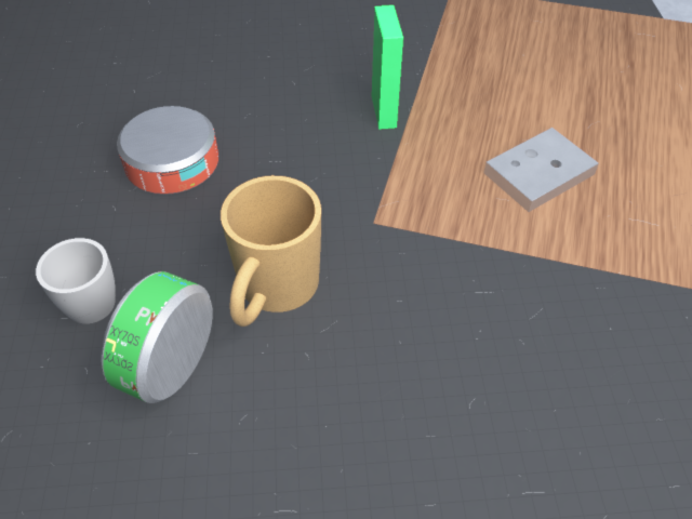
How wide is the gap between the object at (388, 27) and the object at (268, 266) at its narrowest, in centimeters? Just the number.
16.3
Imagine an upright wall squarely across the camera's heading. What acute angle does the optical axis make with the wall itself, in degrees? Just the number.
39
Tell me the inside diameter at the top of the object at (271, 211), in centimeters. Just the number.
6.3
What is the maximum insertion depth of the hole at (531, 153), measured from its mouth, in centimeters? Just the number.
0.8
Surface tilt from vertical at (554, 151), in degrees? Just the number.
90
